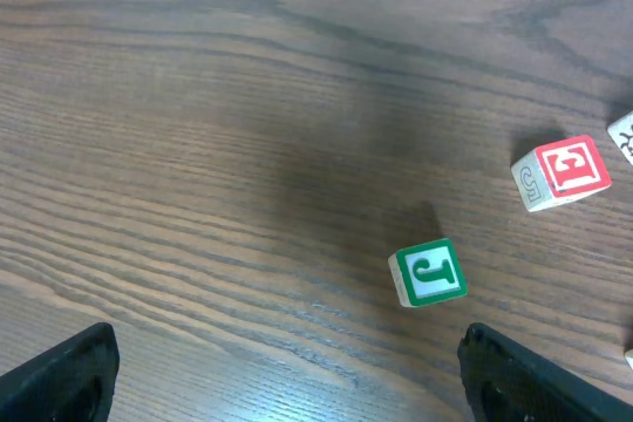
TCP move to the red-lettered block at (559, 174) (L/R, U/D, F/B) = Right 145 mm, up 3 mm, forward 116 mm
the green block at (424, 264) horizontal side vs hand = Right
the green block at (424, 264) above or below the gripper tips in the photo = Above
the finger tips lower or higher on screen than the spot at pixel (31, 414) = Higher
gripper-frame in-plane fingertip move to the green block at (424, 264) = Right 73 mm, down 39 mm
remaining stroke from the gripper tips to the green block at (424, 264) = 94 mm
